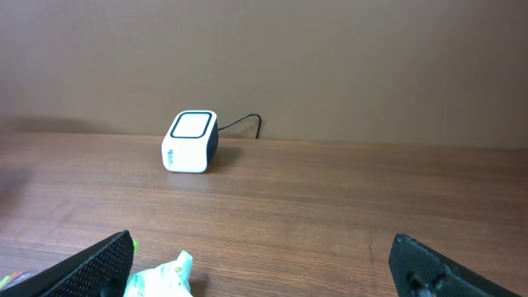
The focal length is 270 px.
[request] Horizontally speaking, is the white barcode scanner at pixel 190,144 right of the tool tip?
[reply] Nope
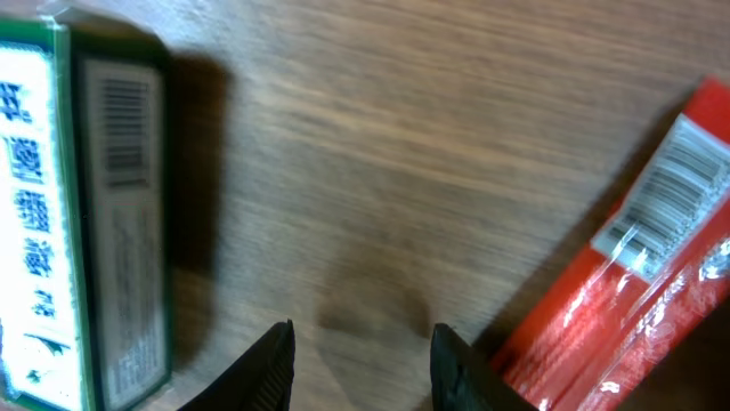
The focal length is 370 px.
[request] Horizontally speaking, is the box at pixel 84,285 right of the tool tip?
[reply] Nope
